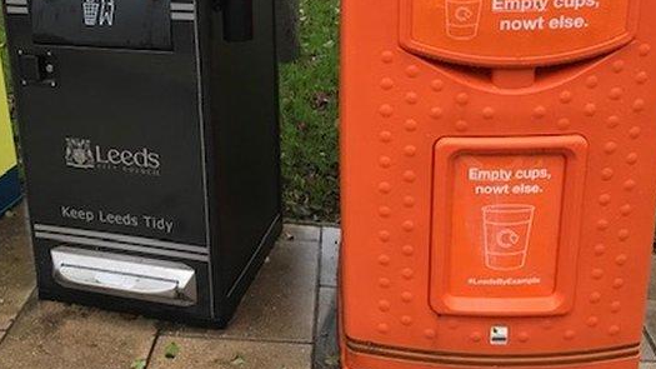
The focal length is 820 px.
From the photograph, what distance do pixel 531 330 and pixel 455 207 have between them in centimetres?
45

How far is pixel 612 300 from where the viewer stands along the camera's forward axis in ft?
8.25

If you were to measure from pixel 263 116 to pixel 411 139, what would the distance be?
929 millimetres

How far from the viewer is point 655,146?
2.34 metres

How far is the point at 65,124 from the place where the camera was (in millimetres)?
2667

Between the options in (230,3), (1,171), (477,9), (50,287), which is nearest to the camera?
(477,9)

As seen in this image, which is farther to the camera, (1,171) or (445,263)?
(1,171)

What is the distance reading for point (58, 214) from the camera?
281 centimetres

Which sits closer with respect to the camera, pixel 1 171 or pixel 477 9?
pixel 477 9

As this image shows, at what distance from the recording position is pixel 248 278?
3079 millimetres

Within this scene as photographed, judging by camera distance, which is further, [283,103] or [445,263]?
[283,103]

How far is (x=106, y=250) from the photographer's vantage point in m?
2.82

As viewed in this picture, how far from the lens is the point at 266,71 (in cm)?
306

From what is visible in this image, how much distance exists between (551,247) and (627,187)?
10.3 inches

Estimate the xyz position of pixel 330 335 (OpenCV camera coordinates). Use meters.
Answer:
(0.00, 0.51, 2.87)

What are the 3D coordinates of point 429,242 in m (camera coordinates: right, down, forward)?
(0.28, 0.16, 2.41)

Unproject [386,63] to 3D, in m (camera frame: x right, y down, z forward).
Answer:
(0.15, -0.32, 2.19)

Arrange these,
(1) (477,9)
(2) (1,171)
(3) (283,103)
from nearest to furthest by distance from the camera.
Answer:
(1) (477,9) < (2) (1,171) < (3) (283,103)

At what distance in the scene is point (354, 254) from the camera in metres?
2.46

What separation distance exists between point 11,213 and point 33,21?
1.40 meters

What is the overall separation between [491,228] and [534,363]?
46 cm

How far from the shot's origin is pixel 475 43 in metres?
2.13

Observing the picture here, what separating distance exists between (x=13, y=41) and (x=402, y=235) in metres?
1.39
